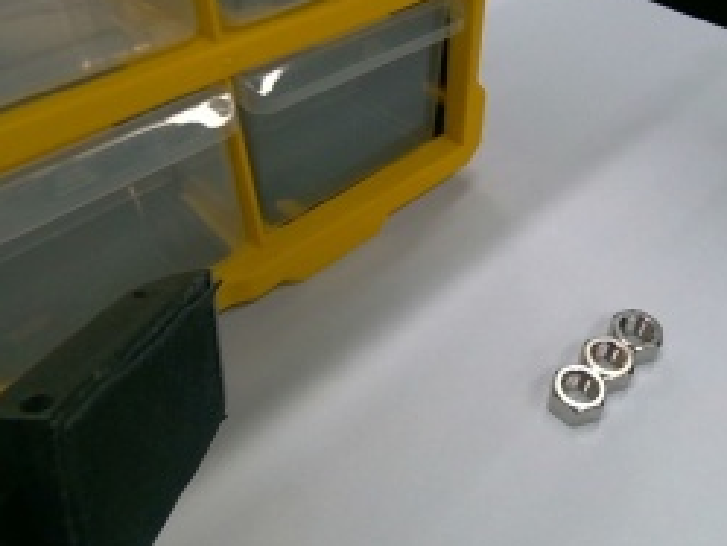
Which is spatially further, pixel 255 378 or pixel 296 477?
pixel 255 378

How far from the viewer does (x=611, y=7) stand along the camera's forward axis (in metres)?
0.50

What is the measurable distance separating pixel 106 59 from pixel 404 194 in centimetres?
15.6

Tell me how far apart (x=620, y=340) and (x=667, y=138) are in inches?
7.00

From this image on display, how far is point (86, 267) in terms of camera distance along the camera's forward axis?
231 millimetres

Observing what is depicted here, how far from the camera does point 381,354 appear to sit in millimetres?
269

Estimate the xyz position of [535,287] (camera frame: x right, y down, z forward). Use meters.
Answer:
(0.081, 0.007, 0.291)

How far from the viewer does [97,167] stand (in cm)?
20.2

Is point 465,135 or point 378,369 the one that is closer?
point 378,369

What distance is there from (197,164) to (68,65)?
0.06 m

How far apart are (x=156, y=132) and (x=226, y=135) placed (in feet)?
0.08

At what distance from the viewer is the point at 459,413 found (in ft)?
0.81

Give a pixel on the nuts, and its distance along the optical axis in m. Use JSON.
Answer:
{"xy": [605, 354], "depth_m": 0.261}

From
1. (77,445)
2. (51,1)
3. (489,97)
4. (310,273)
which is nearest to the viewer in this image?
(77,445)

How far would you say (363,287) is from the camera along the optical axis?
0.30m

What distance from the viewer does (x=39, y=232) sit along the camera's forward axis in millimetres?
212

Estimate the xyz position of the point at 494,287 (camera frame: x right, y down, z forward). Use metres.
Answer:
(0.062, 0.007, 0.292)

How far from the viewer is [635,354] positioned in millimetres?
255
